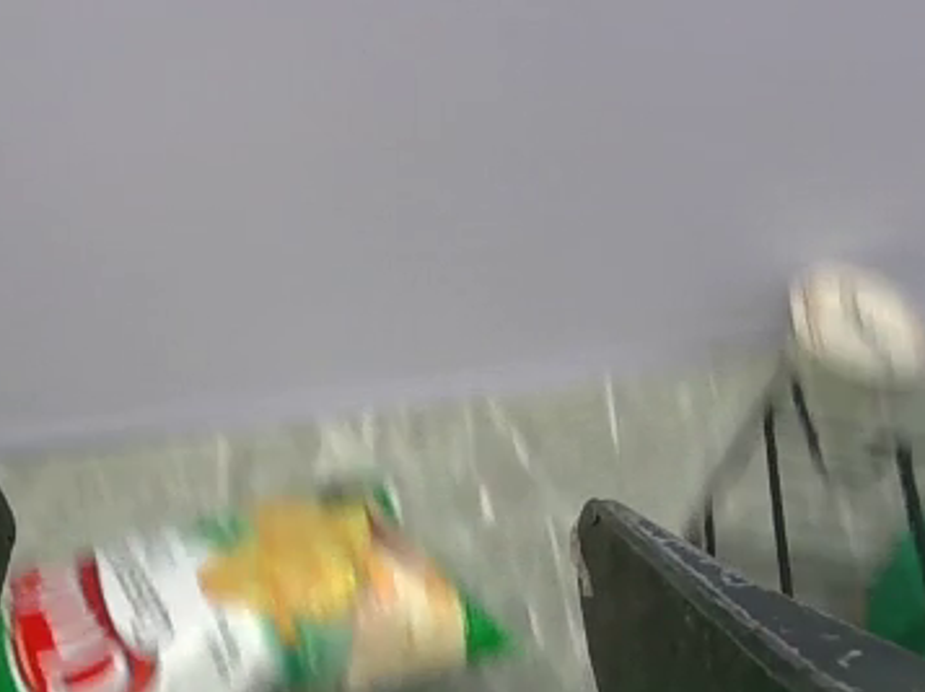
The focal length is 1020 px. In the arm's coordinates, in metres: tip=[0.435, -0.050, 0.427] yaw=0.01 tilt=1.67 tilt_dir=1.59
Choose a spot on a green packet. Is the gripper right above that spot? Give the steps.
Green packet: pixel (133, 651)
Where the gripper would land: below the picture
Offset right in the picture ≈ -0.068 m
Offset up in the picture ≈ 0.150 m
Picture right, in the arm's axes = (cos(yaw), sin(yaw)) = (cos(0.01), sin(0.01)) = (1.000, 0.010)
Picture up, in the arm's axes = (-sin(yaw), cos(yaw)) = (-0.010, 1.000)
Move = offset right * picture right + offset up * picture up = -0.068 * (1.000, 0.010) + 0.150 * (-0.010, 1.000) = (-0.070, 0.149) m
Target = tip + move = (0.435, -0.050) + (-0.070, 0.149) = (0.365, 0.099) m
Length of the move = sqrt((-0.070)^2 + 0.149^2) = 0.165 m
Lined up (within 0.02 m)? 0.165 >= 0.02, so no
